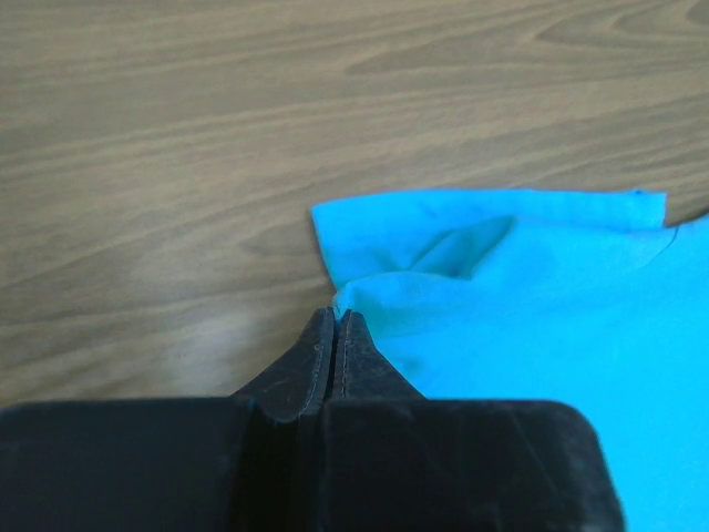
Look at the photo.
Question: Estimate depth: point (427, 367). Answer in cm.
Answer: approximately 18.4 centimeters

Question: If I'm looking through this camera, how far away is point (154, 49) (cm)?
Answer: approximately 18.0 centimeters

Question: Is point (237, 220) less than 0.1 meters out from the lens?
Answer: no

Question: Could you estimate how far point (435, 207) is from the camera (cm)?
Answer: approximately 19.4 centimeters

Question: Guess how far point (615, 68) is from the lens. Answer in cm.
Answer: approximately 21.8 centimeters

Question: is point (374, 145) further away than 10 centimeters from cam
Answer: yes

